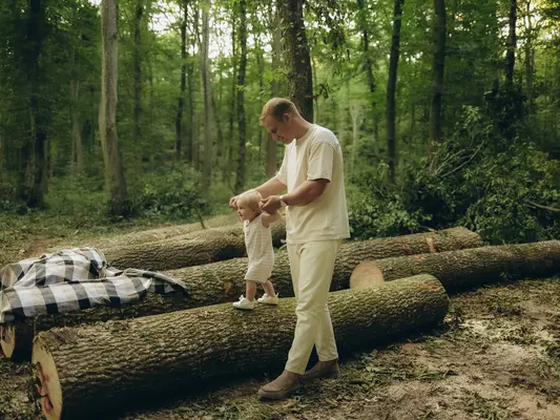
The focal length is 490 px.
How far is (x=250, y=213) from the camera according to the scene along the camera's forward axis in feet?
13.6

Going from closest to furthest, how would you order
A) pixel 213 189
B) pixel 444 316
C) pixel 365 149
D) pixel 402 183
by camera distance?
1. pixel 444 316
2. pixel 402 183
3. pixel 213 189
4. pixel 365 149

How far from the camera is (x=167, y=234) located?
9698mm

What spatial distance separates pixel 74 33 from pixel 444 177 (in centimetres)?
1362

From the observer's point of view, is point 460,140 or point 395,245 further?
point 460,140

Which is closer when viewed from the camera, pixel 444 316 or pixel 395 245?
pixel 444 316

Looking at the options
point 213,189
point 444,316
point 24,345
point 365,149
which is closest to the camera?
point 24,345

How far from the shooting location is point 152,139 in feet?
83.6

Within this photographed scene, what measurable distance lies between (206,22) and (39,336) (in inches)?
709

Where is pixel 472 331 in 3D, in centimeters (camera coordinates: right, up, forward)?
(219, -138, 554)

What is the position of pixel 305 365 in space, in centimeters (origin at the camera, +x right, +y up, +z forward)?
(20, -123, 387)

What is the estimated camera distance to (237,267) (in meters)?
5.77

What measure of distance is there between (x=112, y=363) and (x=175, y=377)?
498 mm

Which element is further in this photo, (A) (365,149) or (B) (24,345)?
(A) (365,149)

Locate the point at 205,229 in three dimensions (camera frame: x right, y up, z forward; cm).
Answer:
(-144, -38, 955)

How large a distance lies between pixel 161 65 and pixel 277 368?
953 inches

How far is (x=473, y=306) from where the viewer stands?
21.3 ft

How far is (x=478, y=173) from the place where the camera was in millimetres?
9856

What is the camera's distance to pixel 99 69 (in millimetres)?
19684

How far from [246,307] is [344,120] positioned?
3608 cm

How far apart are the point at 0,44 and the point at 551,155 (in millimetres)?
17663

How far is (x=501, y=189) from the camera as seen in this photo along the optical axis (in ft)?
30.7

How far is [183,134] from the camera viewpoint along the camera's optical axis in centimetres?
3515
